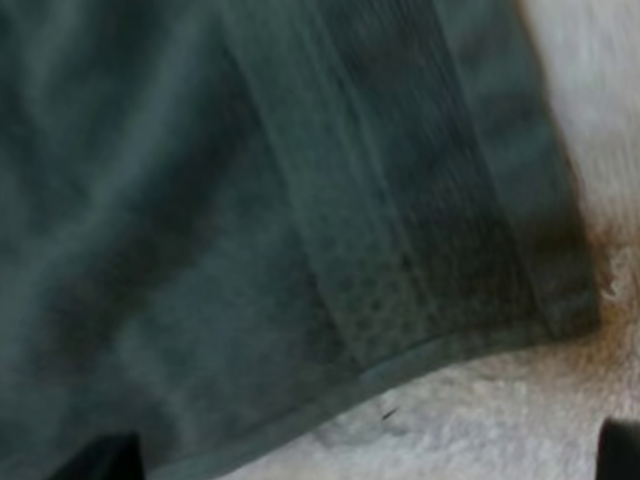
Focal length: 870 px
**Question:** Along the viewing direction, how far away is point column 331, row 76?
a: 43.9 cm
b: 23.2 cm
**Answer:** b

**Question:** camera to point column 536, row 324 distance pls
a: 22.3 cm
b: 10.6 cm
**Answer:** a

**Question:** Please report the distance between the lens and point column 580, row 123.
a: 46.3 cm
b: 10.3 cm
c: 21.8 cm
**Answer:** c

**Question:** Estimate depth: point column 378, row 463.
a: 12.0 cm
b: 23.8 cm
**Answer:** b

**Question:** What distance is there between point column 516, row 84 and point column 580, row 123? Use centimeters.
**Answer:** 1.9 cm

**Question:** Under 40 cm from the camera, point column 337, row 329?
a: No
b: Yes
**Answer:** b

